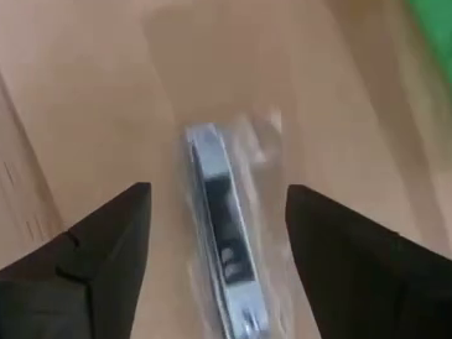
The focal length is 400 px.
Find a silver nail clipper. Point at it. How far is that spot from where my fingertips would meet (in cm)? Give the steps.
Where the fingertips would meet: at (227, 199), depth ≈ 10.9 cm
Silver nail clipper: at (239, 300), depth ≈ 13.4 cm
Forward = object depth − fingertip depth = 13.4 − 10.9 = 2.5 cm
Right of the fingertips ≈ 0.7 cm
Down from the fingertips ≈ 3.8 cm
Total distance = √(forward² + right² + down²) = √(2.5² + 0.7² + 3.8²) = 4.6 cm
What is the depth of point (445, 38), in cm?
14.6
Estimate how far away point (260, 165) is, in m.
0.145
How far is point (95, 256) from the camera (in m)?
0.066
